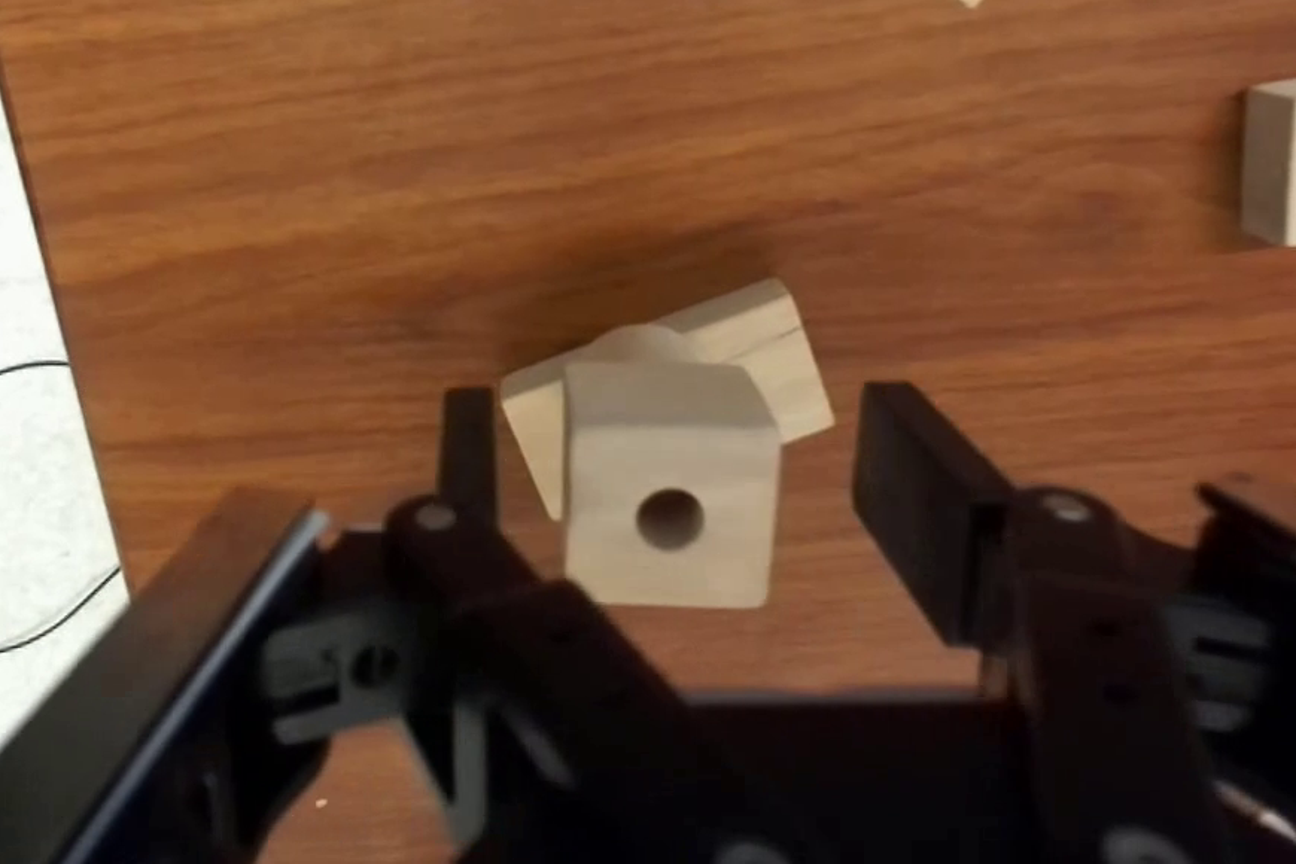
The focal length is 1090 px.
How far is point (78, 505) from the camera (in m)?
1.07
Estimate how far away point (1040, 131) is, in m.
0.21
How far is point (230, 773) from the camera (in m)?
0.10
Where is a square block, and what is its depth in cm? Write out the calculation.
Location: (668, 422)
Opposite edges: (667, 606), (673, 364)
Size in pixels = sqrt((673 - 667)**2 + (606 - 364)**2) = 242 px
Real size ~ 3.7 cm
Distance from the camera = focal length * real size / size in pixels = 1090 * 3.7 / 242 = 16.7 cm
